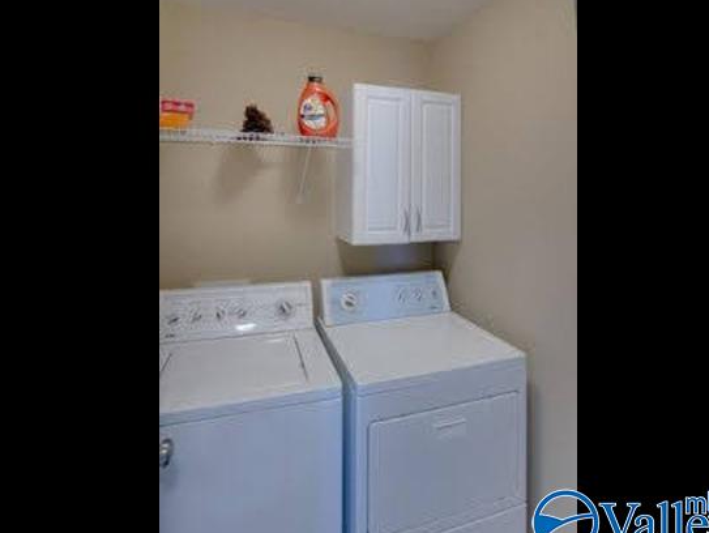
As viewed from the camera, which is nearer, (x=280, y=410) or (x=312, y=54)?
(x=280, y=410)

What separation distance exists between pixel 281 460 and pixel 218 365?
43 cm

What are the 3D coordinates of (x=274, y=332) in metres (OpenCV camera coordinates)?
(-0.36, 0.30, 1.90)

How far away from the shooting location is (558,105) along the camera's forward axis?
4.92ft

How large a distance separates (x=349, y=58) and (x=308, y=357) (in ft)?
5.25

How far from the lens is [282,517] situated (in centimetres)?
132

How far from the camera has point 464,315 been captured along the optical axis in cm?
217

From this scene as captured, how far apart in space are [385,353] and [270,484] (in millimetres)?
609

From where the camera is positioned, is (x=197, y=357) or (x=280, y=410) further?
(x=197, y=357)

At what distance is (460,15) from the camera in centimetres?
200

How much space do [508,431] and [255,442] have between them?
0.93 metres

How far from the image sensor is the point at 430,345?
5.62 feet

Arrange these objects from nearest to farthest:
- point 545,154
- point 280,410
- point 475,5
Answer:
point 280,410
point 545,154
point 475,5

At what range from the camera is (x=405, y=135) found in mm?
1977

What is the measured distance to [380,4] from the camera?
1921 millimetres

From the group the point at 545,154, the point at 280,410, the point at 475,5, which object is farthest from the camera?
the point at 475,5

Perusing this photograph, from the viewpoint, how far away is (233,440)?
1272 mm

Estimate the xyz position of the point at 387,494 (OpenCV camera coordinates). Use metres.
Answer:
(0.11, 0.76, 1.38)

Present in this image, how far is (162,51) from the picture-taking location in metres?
1.94

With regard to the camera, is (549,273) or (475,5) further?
(475,5)

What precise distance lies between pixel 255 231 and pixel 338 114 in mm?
721

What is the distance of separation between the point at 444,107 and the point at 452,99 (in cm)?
6

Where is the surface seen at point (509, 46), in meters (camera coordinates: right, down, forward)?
(0.66, -0.94, 1.73)
